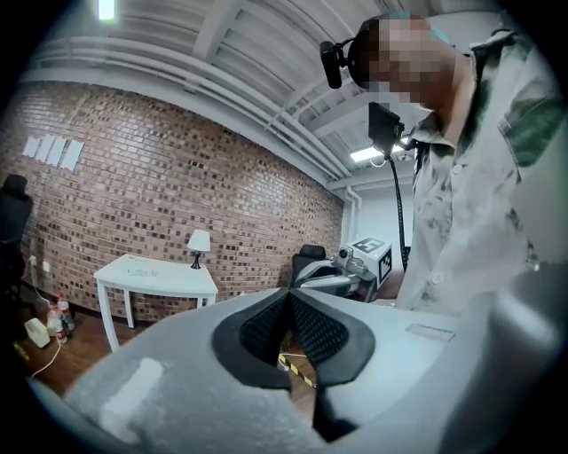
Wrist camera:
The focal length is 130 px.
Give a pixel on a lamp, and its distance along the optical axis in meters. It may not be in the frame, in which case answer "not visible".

199,240, 1.1 m

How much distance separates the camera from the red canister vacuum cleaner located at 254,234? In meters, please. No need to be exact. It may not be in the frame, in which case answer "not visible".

not visible

